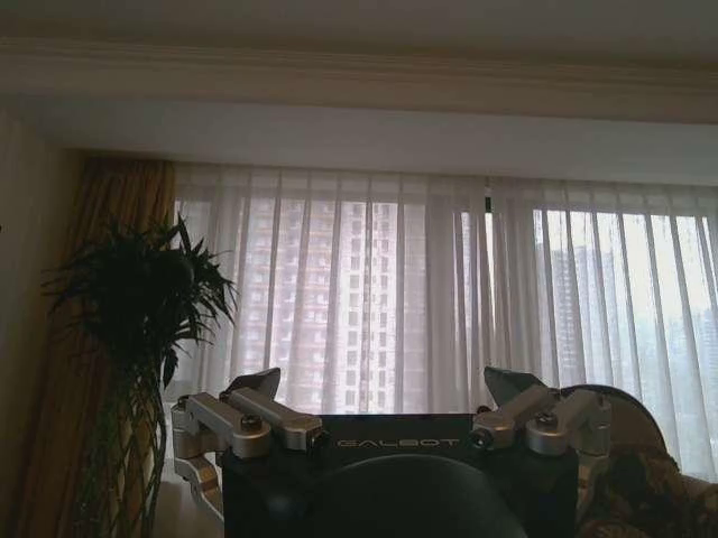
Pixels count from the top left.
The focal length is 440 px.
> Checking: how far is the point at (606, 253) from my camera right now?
It's roughly 2.83 metres from the lens.
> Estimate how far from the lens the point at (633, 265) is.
I'd say 2.82 metres.
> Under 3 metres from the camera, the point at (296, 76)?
Yep.
